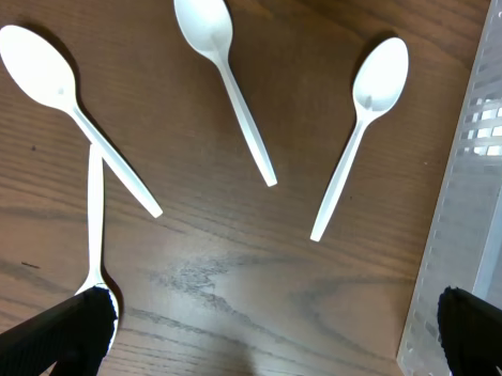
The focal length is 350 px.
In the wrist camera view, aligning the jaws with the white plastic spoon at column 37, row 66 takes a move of seven inches to the left and two inches up.
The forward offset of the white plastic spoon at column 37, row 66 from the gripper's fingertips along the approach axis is seven inches.
